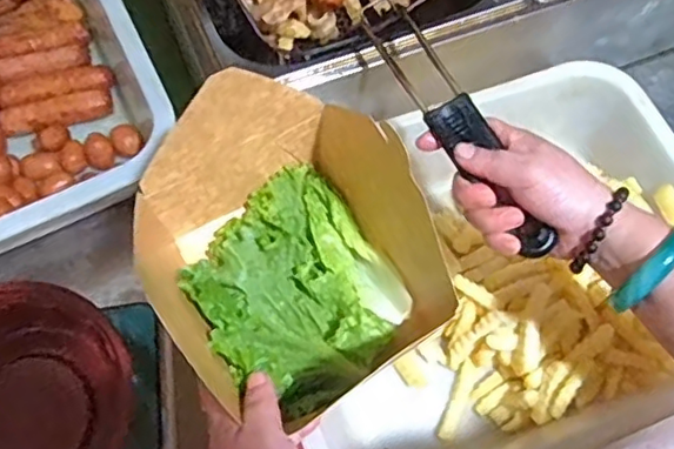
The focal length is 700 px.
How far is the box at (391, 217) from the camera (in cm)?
45.6
